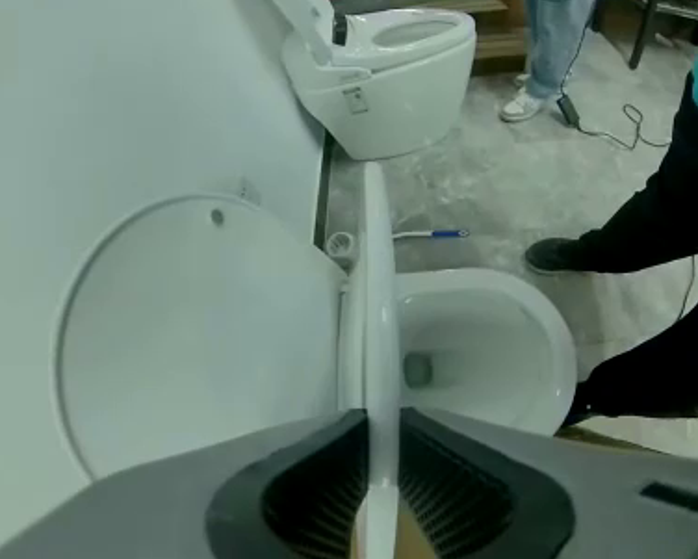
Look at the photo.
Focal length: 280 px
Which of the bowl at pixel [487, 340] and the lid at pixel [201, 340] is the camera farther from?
bowl

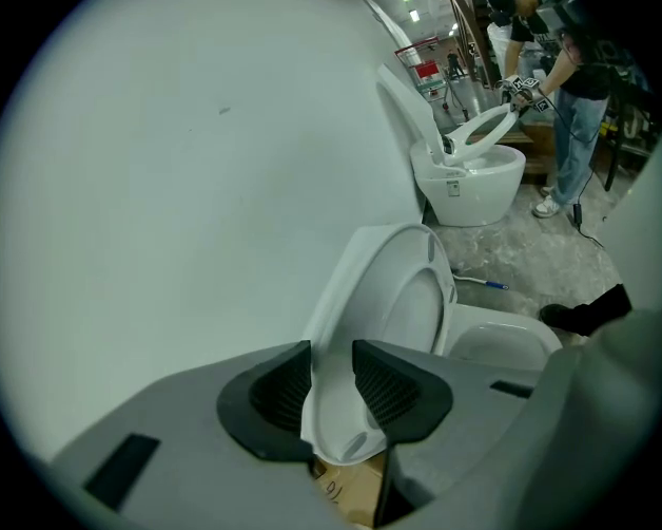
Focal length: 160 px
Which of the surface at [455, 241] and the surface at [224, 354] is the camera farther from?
surface at [455, 241]

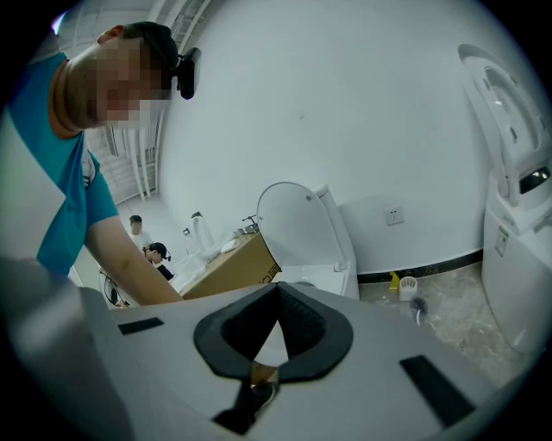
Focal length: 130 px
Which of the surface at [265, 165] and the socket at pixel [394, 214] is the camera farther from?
surface at [265, 165]

